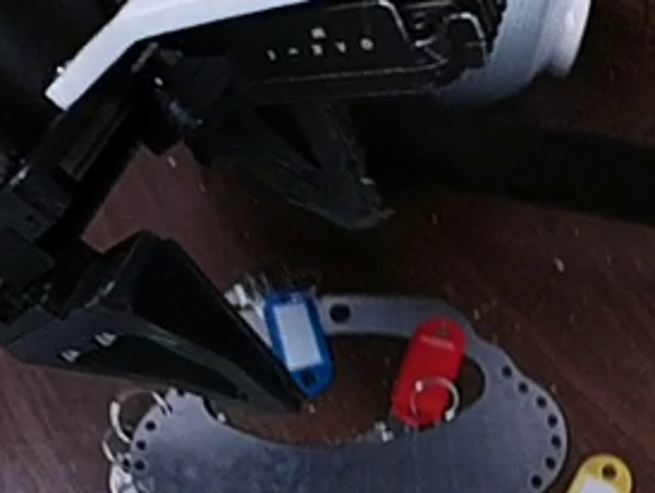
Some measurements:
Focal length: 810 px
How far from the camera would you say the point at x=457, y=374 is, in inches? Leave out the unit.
12.7
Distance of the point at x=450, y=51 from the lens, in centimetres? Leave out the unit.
15.4
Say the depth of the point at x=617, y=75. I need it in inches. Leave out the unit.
15.3
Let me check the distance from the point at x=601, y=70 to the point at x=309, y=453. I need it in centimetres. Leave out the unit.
24.0
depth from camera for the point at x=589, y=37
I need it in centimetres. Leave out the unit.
40.6
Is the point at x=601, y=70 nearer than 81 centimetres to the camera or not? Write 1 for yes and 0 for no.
1
